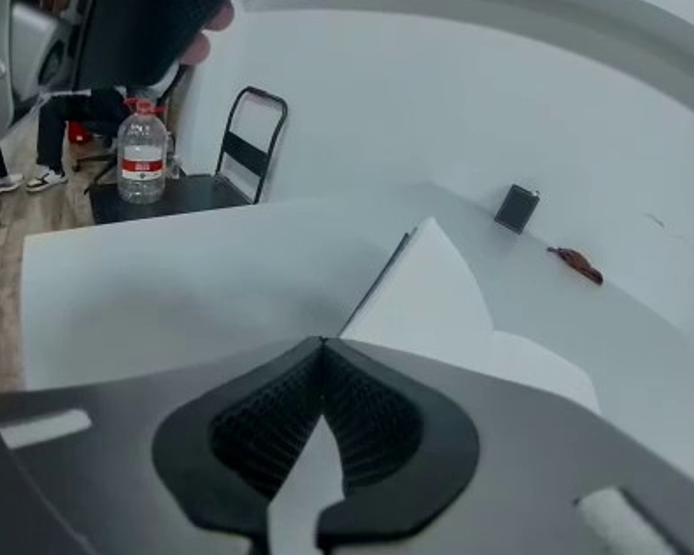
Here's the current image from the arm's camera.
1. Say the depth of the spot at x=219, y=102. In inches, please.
Maybe 46.3 inches.
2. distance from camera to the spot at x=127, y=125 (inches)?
27.1 inches, roughly.
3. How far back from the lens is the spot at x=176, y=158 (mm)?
Estimated at 1421 millimetres.
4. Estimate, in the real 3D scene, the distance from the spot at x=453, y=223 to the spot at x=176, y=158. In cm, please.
I'd say 175.8 centimetres.
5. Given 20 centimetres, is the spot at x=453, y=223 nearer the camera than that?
No
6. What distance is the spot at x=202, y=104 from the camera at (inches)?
44.9 inches from the camera.
